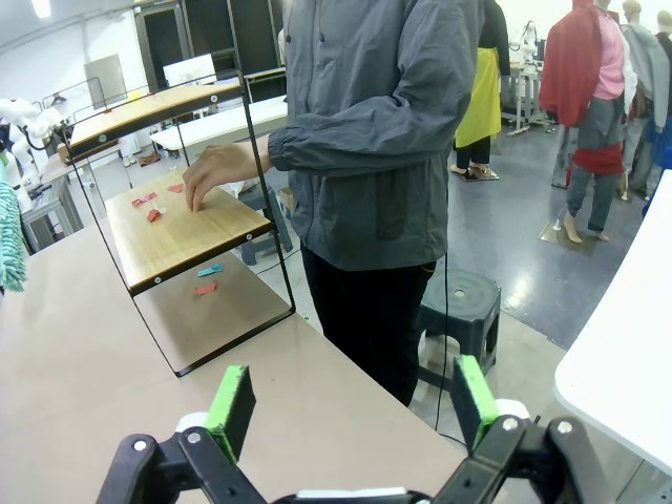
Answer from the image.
Input: Is the distance from the camera to the spot at x=345, y=138 smaller than the distance from the camera to the spot at x=183, y=468? Yes or no?
Output: no
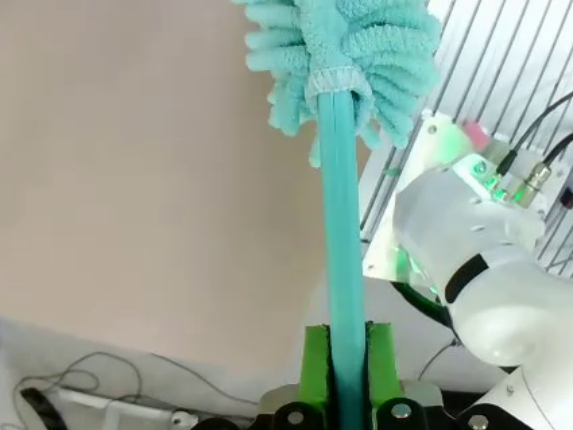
Input: Is the distance from the camera to the spot at x=91, y=105 smaller than the distance from the camera to the spot at x=163, y=378? Yes or no?
Output: yes
